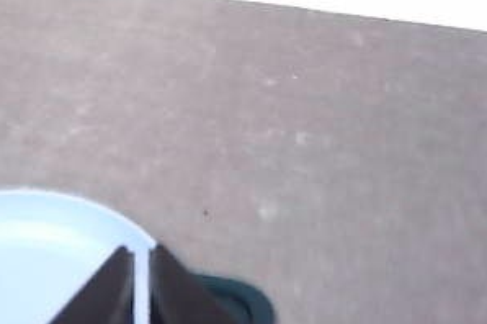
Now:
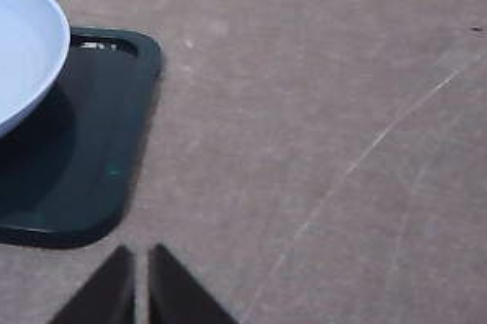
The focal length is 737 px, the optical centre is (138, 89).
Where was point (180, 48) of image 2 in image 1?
[289, 297]
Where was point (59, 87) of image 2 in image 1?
out of view
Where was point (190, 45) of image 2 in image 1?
[298, 292]
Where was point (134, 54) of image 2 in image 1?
[249, 316]
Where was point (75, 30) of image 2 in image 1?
hidden
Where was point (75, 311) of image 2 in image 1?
on the gripper
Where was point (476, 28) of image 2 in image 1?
out of view
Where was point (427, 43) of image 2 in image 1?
out of view
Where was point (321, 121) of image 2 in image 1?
out of view
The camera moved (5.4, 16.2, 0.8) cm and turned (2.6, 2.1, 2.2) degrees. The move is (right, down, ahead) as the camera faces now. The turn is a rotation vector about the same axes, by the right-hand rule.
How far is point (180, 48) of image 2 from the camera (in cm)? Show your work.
Match in image 1: (289, 297)
Lens distortion: small
Without the rotation = (289, 297) rotated by (-2.6, -2.1, -2.2) degrees = (271, 326)
Disparity in y = 326 - 48 = 278 px
Pixels from centre = 326 - 89 = 237 px
Depth = (focal length * move down - pixels from centre * move ahead) / disparity = (737 * 16.2 - 237 * 0.8) / 278 = (11939.4 - 189.6) / 278 = 11749.8 / 278 = 42.3 cm
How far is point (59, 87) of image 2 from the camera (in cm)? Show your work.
Match in image 1: out of view, so can't triangulate
Depth ~ 37.8 cm
